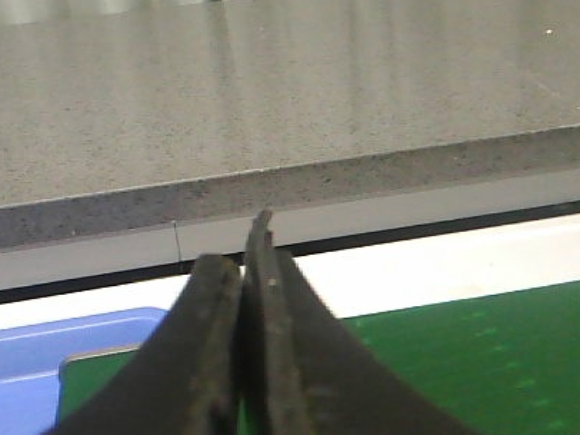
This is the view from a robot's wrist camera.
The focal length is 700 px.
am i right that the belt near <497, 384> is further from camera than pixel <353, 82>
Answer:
No.
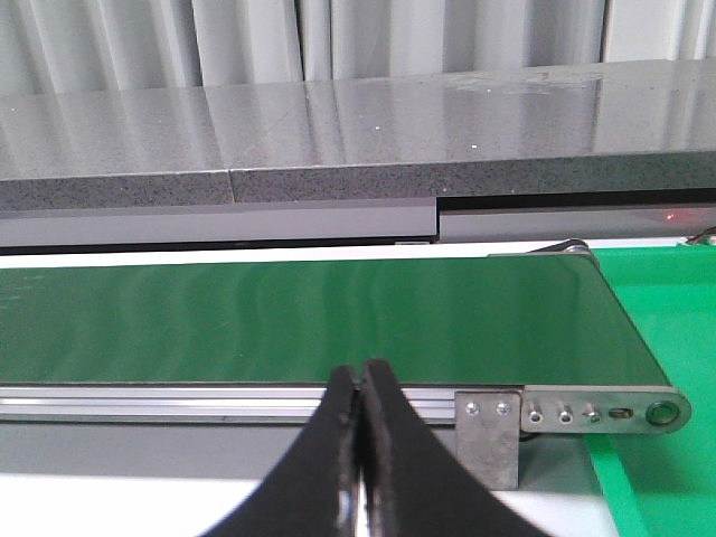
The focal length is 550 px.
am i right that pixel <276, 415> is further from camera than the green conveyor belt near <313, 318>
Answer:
No.
